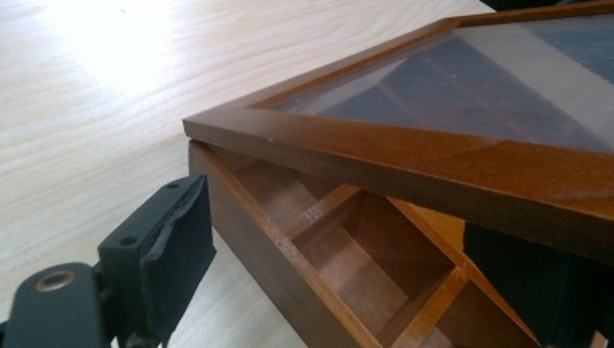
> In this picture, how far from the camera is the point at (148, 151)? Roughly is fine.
The point at (148, 151) lies at roughly 22 centimetres from the camera.
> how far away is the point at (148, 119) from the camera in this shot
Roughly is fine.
Along the camera's viewing axis, the point at (148, 119) is 23 centimetres out.
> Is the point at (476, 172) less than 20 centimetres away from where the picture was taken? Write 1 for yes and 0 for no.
1
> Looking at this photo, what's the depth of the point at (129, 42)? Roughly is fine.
The point at (129, 42) sits 27 centimetres from the camera.
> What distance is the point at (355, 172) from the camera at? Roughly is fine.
Looking through the camera, the point at (355, 172) is about 9 centimetres away.
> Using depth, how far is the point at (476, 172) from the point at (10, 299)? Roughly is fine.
The distance of the point at (476, 172) from the point at (10, 299) is about 20 centimetres.
